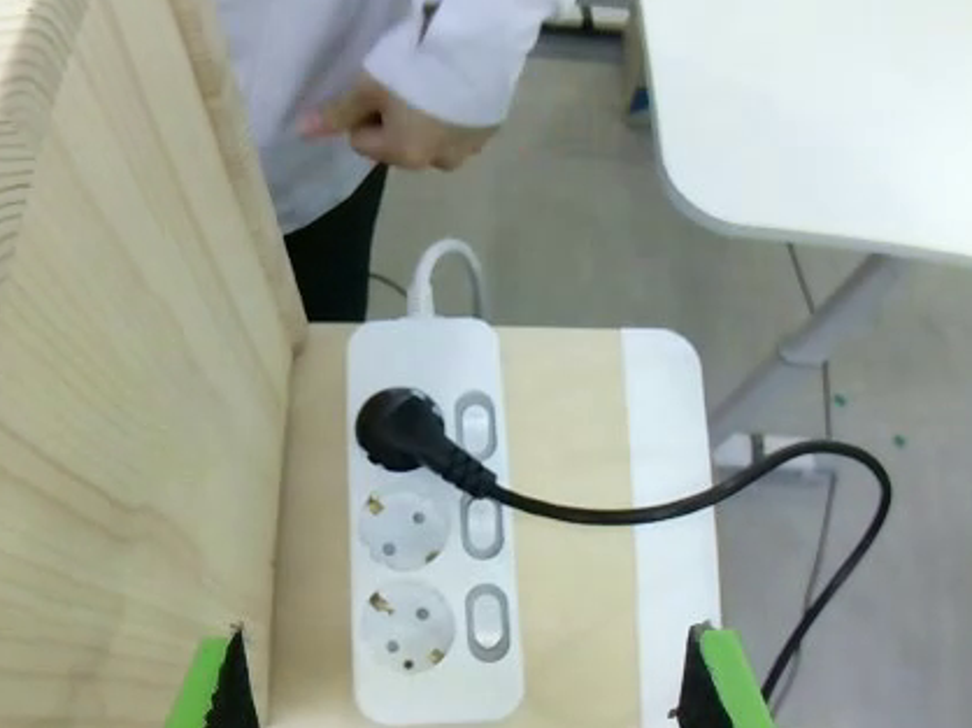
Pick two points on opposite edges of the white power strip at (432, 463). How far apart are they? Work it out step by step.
Real size ≈ 17.6 cm
Opposite edges: (430, 317), (438, 721)
Size in the image = √((438 - 430)² + (721 - 317)²) = 404 px
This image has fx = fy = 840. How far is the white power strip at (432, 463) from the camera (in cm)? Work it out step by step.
Depth = focal length · real size / size in the image = 840 · 17.6 / 404 = 36.6 cm
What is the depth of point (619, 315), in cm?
146.2
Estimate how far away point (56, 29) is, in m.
0.13
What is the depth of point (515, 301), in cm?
146.4
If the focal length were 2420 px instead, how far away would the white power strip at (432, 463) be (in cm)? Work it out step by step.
Depth = focal length · real size / size in the image = 2420 · 17.6 / 404 = 105.4 cm
